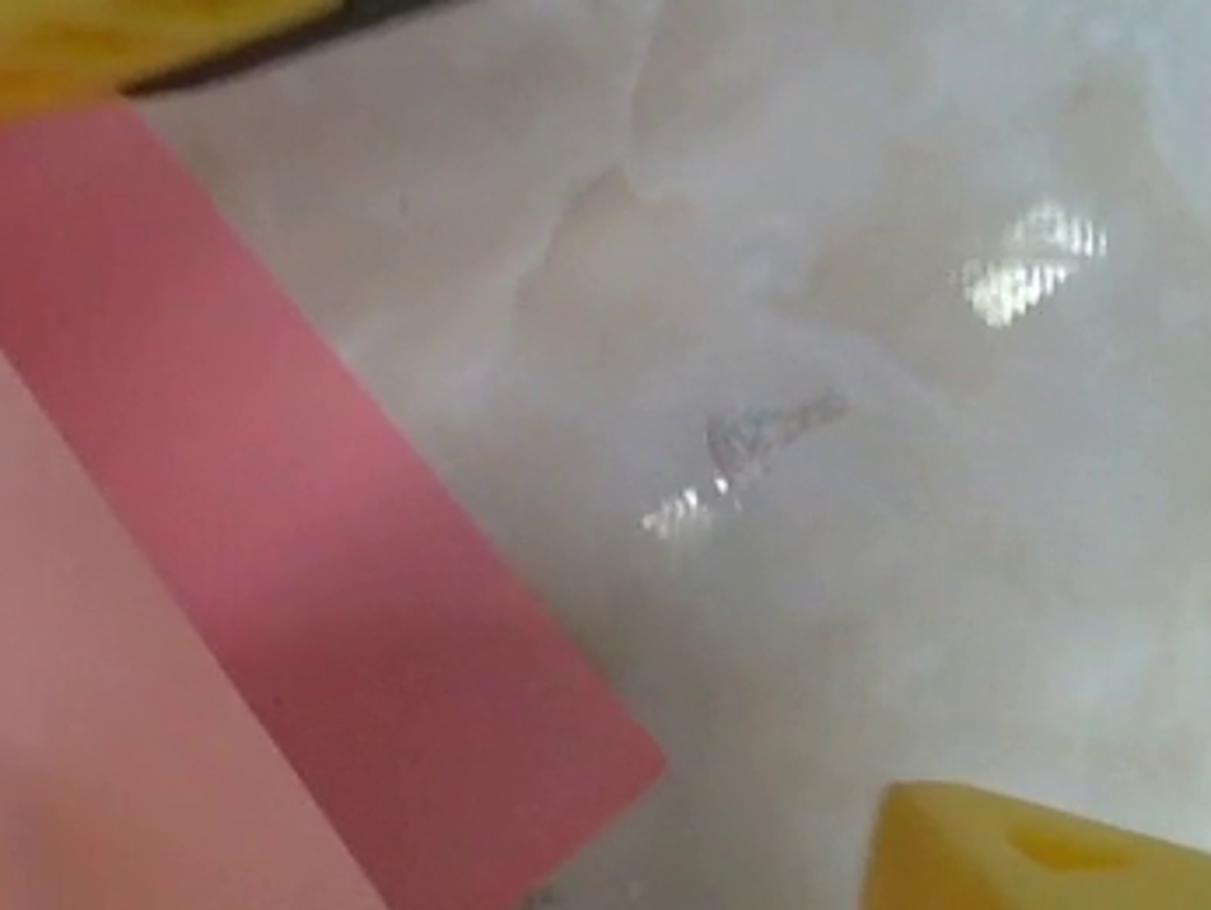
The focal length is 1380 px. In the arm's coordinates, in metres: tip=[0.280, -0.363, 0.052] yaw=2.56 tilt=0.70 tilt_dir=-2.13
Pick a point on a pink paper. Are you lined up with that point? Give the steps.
Pink paper: at (435, 712)
Where the gripper would land if lowered straight down: (434, 798)
Gap right in the image ≈ 0.001 m
Gap up in the image ≈ 0.008 m
Image right, in the arm's axes = (cos(yaw), sin(yaw)) = (cos(2.56), sin(2.56)) = (-0.836, 0.549)
Image up, in the arm's axes = (-sin(yaw), cos(yaw)) = (-0.549, -0.836)
Move = gap right × image right + gap up × image up = 0.001 × (-0.836, 0.549) + 0.008 × (-0.549, -0.836) = (-0.005, -0.006) m
Goal = tip + move = (0.280, -0.363) + (-0.005, -0.006) = (0.275, -0.369) m
Distance to move = √((-0.005)² + (-0.006)²) = 0.008 m
Lined up (within 0.02 m)? 0.008 < 0.02, so yes
